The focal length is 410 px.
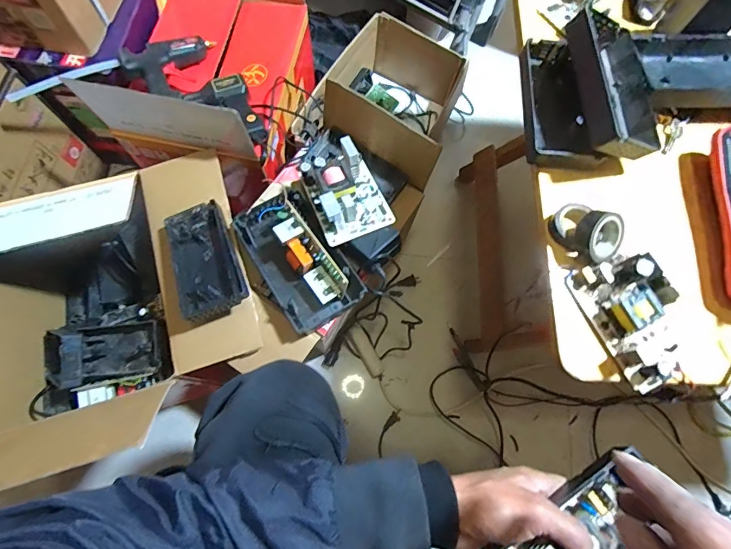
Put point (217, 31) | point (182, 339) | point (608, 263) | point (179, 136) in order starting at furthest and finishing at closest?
point (217, 31)
point (179, 136)
point (182, 339)
point (608, 263)

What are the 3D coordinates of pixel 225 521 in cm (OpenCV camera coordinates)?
(-10.4, 18.4, 30.4)

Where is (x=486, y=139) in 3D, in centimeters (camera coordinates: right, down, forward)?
(33.0, -36.7, 110.9)

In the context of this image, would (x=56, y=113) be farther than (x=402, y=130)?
Yes

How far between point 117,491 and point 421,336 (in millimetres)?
706

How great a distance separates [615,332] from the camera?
384 millimetres

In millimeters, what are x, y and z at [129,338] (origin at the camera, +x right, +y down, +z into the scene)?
(-409, 110, 704)

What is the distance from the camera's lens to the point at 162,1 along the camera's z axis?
83.7cm

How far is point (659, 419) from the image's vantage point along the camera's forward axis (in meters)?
0.91

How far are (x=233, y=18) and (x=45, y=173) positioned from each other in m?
0.50

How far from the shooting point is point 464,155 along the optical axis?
3.770 feet

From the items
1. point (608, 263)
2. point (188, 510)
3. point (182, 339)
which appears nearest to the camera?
point (188, 510)

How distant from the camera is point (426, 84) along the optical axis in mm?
1064

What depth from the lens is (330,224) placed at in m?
0.64

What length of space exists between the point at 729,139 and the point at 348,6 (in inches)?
41.24

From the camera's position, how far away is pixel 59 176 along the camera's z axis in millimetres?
862

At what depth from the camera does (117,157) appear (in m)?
0.97

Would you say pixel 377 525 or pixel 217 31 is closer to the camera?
pixel 377 525

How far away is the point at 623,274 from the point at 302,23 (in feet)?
2.56

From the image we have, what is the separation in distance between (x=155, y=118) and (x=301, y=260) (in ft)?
1.21

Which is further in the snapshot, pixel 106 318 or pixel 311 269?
pixel 106 318

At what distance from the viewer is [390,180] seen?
0.73 m

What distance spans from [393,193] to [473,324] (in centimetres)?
38.0
